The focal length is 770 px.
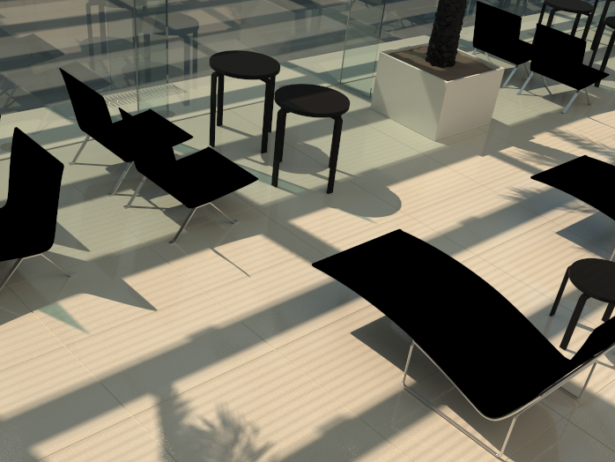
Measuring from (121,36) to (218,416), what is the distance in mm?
4258

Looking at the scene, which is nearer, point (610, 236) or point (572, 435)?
point (572, 435)

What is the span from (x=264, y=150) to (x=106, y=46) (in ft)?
5.67

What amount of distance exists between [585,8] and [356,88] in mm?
3789

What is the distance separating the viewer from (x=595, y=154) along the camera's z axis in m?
8.86

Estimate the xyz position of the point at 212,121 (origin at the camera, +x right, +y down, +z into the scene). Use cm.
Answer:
(-92, -104, 779)

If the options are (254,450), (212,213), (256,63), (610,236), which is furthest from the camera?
(256,63)

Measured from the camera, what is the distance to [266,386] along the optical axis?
4.92m

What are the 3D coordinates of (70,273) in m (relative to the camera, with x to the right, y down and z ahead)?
(-1.77, 0.32, 5.77)

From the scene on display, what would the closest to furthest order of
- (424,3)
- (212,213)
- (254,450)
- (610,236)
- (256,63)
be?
(254,450) < (212,213) < (610,236) < (256,63) < (424,3)

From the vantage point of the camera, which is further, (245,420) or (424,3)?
(424,3)

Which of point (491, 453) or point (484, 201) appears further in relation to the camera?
point (484, 201)

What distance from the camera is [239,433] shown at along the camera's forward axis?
4524mm

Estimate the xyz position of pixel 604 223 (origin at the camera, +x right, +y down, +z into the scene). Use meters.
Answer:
(2.84, -0.06, 7.44)

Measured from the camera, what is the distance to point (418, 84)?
28.4ft

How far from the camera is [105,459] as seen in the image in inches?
167

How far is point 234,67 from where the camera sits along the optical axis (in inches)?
301

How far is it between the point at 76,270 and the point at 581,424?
3792 millimetres

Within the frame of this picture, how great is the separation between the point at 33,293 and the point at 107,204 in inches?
54.4

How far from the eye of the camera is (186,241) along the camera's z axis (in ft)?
20.8

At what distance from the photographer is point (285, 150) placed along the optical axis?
26.4 ft

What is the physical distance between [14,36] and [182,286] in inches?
107

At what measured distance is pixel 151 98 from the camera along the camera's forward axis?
7729 millimetres
